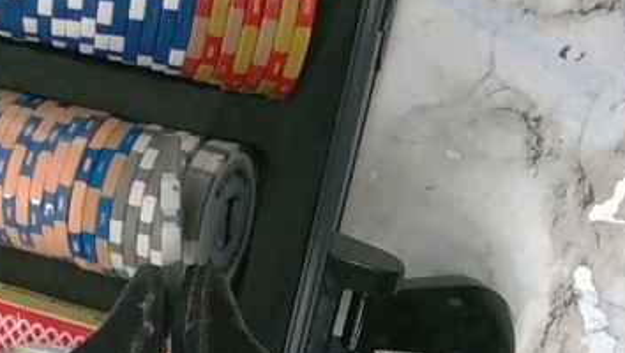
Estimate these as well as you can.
What's the camera's distance to the surface at (x=152, y=313)? No need to be exact.
=> Looking through the camera, the surface at (x=152, y=313) is about 11 centimeters away.
Which one is deeper in the image, the surface at (x=82, y=223) or the surface at (x=486, y=127)?
=> In this photo, of the surface at (x=486, y=127) and the surface at (x=82, y=223), the more distant one is the surface at (x=486, y=127).
Determine whether the surface at (x=283, y=232) is positioned at a distance of less than 10 centimeters from the camera. Write 1 for yes and 0 for no.
=> 0
Please determine whether the surface at (x=29, y=202) is closer to the camera than the surface at (x=163, y=276). Write 1 for yes and 0 for no.
=> 0
So is the surface at (x=207, y=136) further from the camera than 12 centimeters, would you say? Write 1 for yes and 0 for no.
=> 1
Tell me the distance between the surface at (x=152, y=313) and the surface at (x=82, y=223). No need to be exact.
=> The surface at (x=82, y=223) lies at a distance from the surface at (x=152, y=313) of about 6 centimeters.
